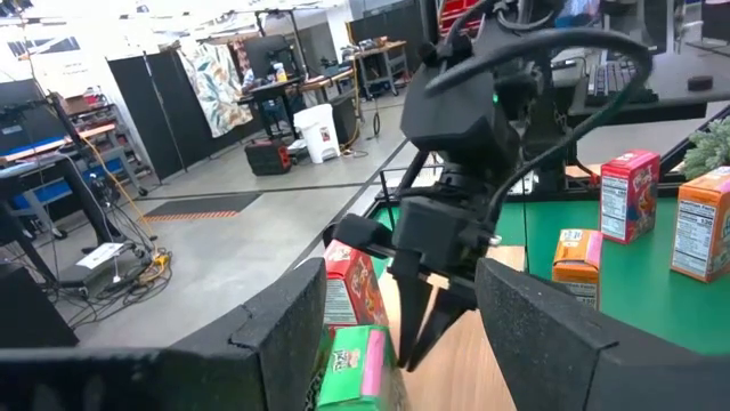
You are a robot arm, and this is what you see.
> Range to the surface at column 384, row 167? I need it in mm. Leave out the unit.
3851
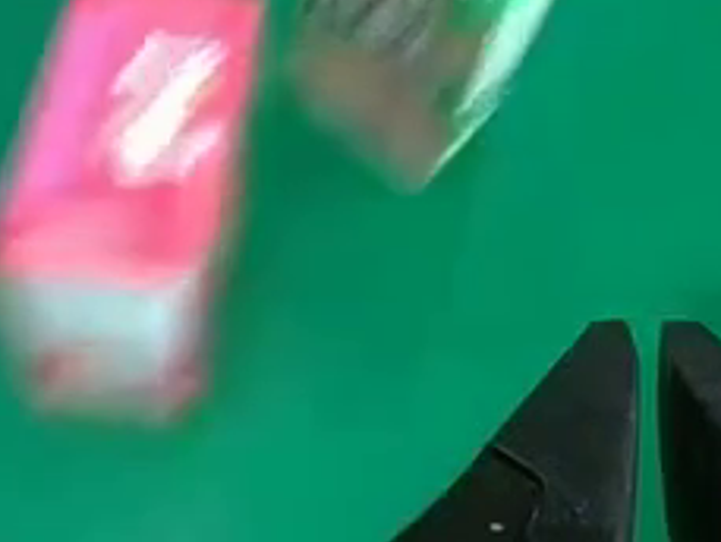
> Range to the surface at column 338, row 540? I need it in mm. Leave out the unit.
330
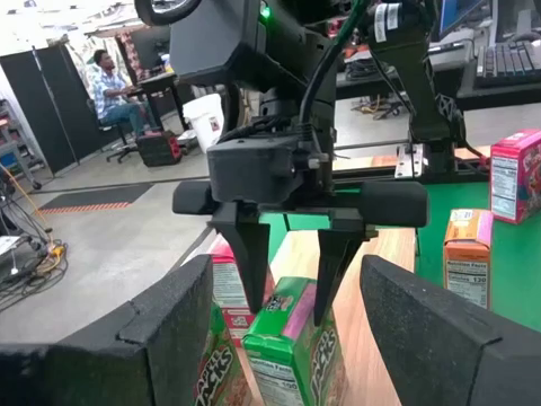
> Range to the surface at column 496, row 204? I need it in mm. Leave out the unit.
574
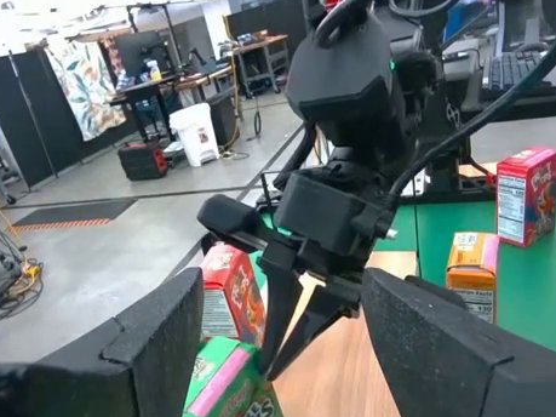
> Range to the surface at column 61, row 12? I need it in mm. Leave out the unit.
5243
